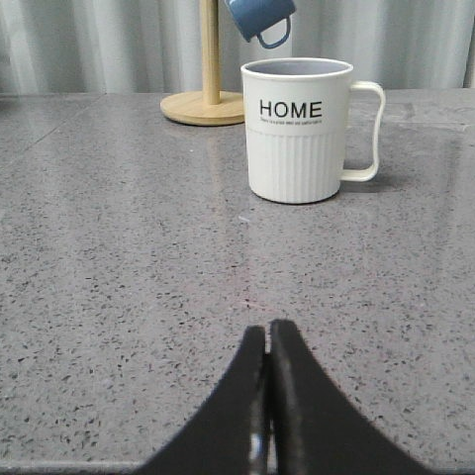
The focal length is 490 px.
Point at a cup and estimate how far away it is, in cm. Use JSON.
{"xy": [297, 130], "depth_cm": 35.5}
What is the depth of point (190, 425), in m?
0.074
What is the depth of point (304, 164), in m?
0.368
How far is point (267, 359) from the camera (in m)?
0.094
